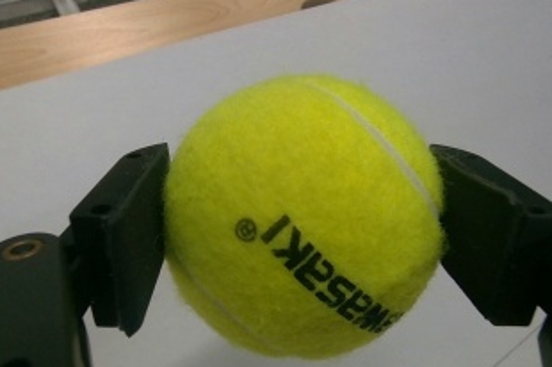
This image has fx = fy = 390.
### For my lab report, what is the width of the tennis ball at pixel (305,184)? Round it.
0.06 meters

